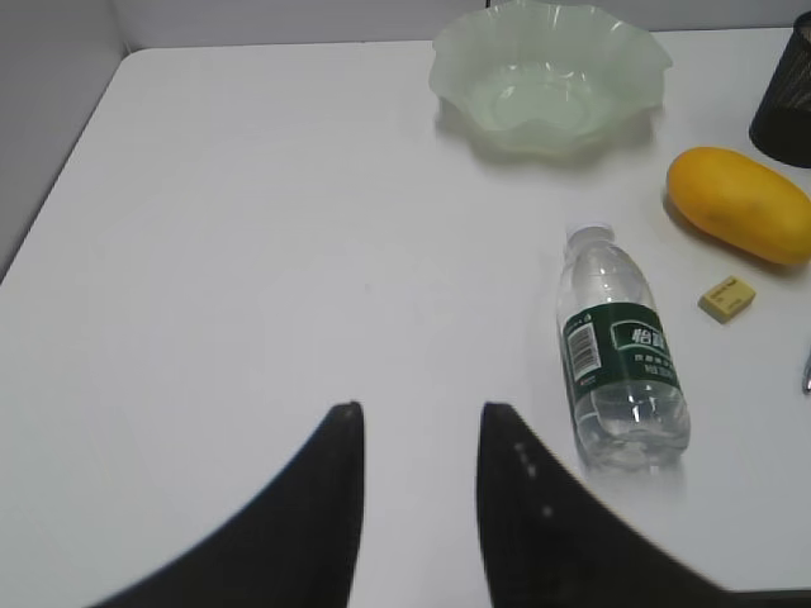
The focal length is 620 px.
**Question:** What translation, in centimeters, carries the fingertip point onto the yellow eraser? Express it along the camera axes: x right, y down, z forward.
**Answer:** (22.0, -2.5, 31.2)

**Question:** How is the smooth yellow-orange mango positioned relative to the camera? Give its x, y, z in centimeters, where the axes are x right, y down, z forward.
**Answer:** (23.6, -5.9, 44.9)

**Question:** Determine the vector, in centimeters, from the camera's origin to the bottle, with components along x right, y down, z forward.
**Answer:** (12.0, 6.7, 33.8)

